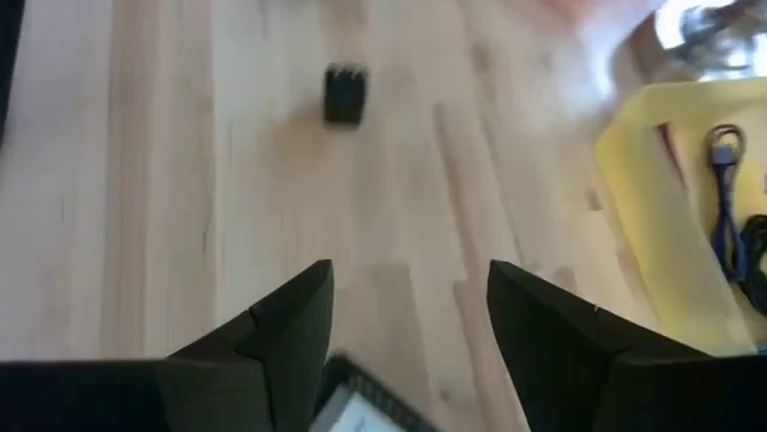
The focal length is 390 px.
1. How far is the yellow tray near x=710, y=318 displaced sideways from the gripper fingers (centimeters)?
right by 21.2
2. Tell me the horizontal and vertical moves to align the end effector with the small black cube near x=344, y=77. Answer in centimeters.
left by 3.7 / up by 5.1
3. Compute the up-down displacement of the yellow tray near x=710, y=318 from the gripper's pointing axis in the end effector's frame. Answer in centimeters.
down by 10.0
